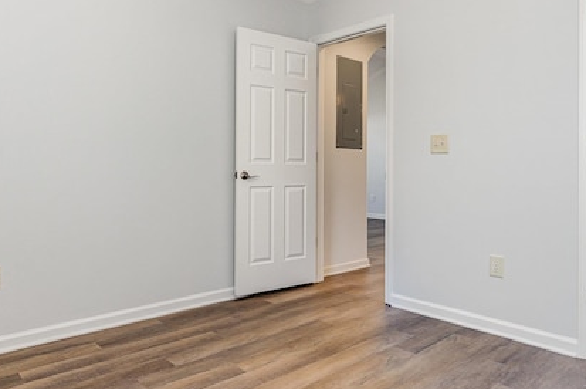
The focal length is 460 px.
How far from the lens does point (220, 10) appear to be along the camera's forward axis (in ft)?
11.1

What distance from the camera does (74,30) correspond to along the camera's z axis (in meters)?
2.72

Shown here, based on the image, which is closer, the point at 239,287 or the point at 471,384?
the point at 471,384

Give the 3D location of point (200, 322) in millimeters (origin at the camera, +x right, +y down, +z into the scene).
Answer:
(-580, 806, 3016)

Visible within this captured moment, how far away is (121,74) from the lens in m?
2.91

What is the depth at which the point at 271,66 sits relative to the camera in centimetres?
354

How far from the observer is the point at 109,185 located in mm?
2905

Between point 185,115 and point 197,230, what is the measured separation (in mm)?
817

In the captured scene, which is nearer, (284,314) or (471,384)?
(471,384)

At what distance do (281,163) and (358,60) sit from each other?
1.51m

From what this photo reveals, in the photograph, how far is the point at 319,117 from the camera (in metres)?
4.00

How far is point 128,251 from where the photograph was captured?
119 inches

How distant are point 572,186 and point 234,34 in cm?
248

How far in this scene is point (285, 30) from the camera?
3795 millimetres

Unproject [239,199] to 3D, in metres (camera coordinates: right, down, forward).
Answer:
(-0.40, 0.03, 3.47)

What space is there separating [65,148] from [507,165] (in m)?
2.58

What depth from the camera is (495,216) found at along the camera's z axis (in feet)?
8.99

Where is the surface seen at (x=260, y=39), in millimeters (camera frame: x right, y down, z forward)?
(-245, -1184, 3460)

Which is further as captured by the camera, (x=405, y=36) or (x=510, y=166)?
(x=405, y=36)

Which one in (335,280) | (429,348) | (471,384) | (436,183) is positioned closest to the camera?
(471,384)

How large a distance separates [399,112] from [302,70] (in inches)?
37.3

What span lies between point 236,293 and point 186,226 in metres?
0.64

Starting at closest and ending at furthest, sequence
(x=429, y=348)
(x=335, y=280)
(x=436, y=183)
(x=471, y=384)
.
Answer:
1. (x=471, y=384)
2. (x=429, y=348)
3. (x=436, y=183)
4. (x=335, y=280)
